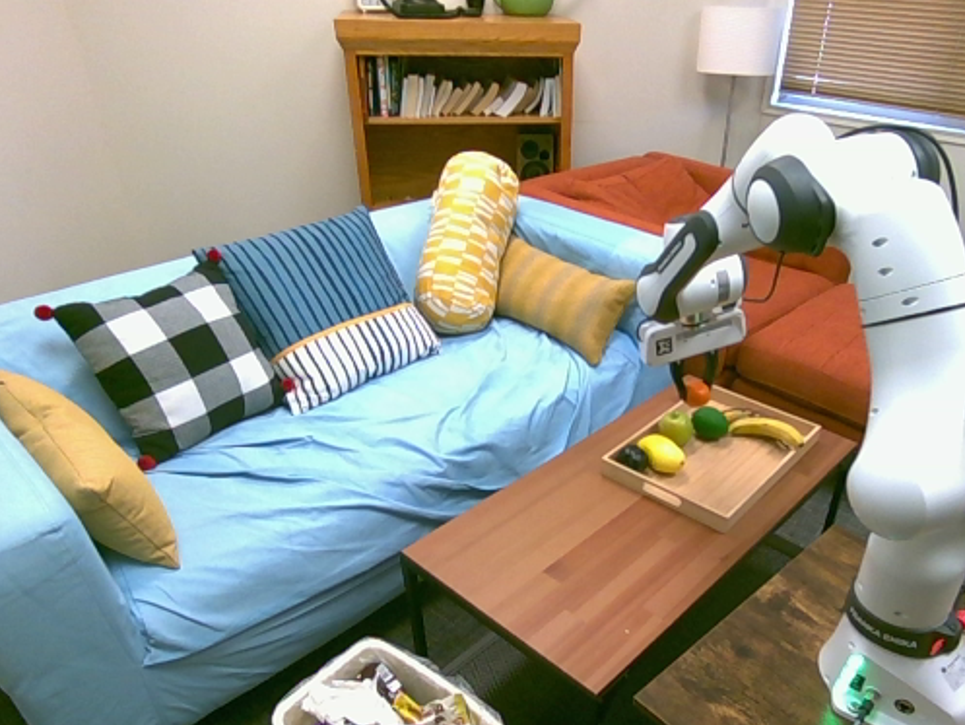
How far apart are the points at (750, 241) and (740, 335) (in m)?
0.389
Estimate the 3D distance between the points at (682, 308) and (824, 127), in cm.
35.9
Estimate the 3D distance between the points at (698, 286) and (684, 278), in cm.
8.2
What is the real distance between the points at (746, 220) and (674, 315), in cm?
22.8
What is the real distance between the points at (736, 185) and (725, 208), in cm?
3.6
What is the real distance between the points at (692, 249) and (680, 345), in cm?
32.0
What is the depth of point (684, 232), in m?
1.080
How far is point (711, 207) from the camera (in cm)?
103.8
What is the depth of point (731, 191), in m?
1.007
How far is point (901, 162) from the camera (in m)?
0.816
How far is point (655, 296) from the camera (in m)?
1.190
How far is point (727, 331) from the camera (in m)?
1.395
